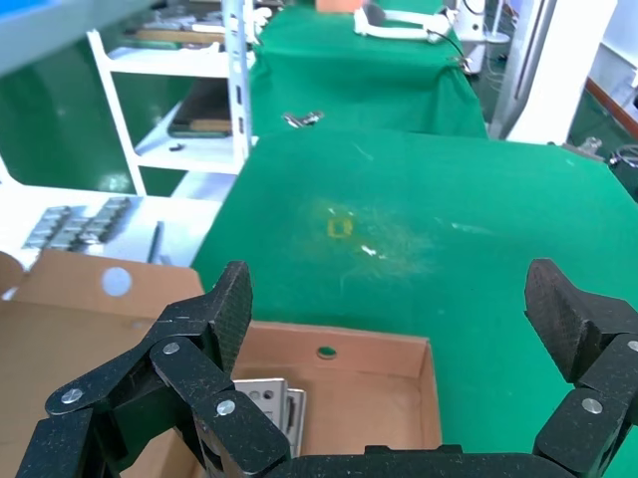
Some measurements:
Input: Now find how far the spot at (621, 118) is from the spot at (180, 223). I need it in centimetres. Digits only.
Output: 339
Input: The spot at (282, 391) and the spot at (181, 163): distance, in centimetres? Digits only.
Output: 136
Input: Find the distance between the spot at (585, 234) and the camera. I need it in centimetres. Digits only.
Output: 57
